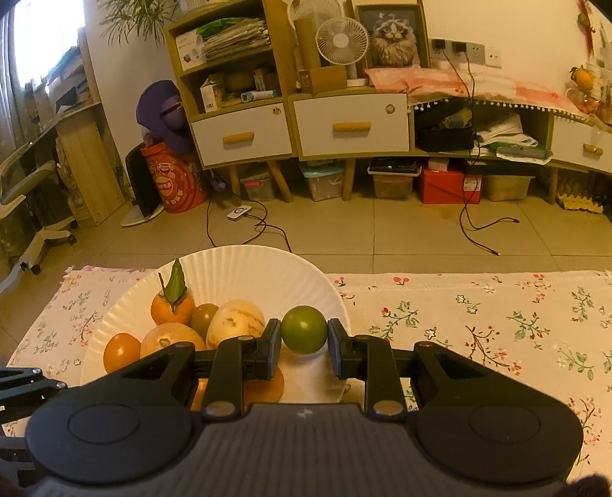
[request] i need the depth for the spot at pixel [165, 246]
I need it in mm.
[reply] 1025 mm
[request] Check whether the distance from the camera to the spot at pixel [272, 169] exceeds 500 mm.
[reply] Yes
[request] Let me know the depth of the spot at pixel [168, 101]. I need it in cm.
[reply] 92.6 cm
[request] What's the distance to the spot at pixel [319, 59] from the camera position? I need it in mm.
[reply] 811 mm
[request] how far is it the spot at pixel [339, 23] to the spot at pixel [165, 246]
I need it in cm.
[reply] 104.4 cm
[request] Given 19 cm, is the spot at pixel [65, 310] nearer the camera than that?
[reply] No
